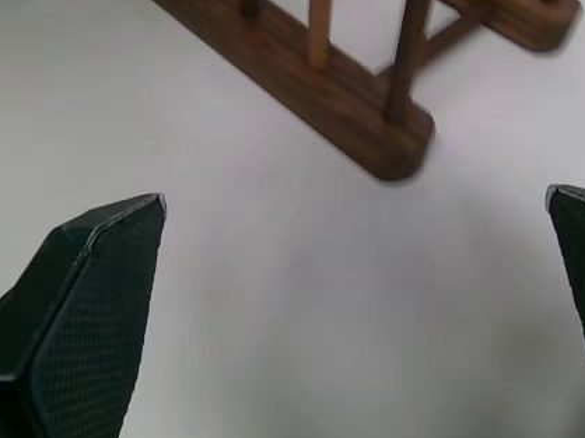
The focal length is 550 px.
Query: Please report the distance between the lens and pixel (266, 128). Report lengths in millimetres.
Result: About 211 mm.
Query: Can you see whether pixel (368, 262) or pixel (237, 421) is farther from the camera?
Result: Pixel (368, 262) is more distant.
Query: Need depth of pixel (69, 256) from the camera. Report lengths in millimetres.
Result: About 72 mm from the camera.
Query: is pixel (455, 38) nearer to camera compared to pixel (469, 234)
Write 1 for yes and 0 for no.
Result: 0
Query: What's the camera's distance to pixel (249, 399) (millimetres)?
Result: About 154 mm from the camera.
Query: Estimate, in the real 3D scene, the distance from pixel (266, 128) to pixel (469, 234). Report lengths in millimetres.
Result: roughly 84 mm
